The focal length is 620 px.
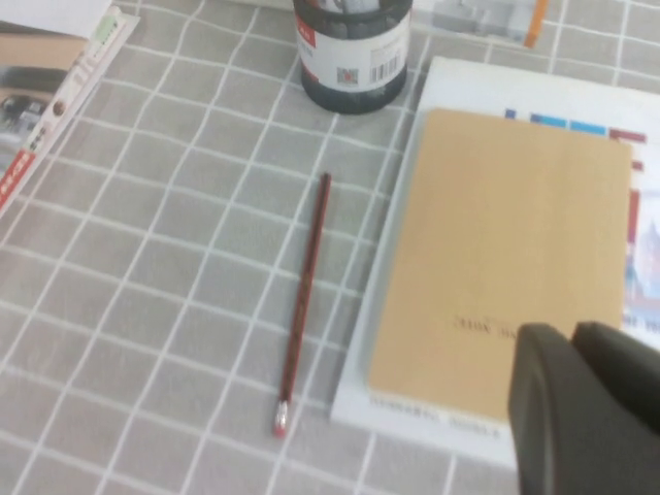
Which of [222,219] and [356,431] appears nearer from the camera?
[356,431]

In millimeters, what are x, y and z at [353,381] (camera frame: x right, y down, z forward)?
(19, 77, 378)

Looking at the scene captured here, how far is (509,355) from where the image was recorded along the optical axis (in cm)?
36.8

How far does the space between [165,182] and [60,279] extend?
101 mm

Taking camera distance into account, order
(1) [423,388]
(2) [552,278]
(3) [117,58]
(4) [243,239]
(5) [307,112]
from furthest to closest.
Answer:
1. (3) [117,58]
2. (5) [307,112]
3. (4) [243,239]
4. (2) [552,278]
5. (1) [423,388]

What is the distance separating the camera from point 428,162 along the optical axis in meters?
0.42

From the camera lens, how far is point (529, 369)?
109 millimetres

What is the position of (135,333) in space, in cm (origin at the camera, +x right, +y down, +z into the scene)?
(-12.3, 5.3, 41.5)

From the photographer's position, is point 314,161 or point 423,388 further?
point 314,161

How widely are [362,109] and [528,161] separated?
0.426ft

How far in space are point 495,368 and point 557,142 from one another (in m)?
0.17

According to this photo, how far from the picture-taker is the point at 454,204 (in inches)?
16.16

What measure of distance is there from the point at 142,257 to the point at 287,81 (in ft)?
0.60

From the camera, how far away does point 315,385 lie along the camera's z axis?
1.285 ft

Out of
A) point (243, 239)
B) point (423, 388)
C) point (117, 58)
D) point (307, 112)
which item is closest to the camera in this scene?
point (423, 388)

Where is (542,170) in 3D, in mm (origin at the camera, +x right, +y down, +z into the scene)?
(148, -56, 421)

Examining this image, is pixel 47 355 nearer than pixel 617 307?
No

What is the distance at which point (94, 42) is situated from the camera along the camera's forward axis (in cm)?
50.8

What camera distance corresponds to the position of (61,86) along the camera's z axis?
487 millimetres

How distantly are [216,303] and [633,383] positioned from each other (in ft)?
1.18

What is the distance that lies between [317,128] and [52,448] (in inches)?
11.24

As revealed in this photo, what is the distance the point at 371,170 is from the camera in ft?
1.50

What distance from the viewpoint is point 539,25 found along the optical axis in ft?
1.58
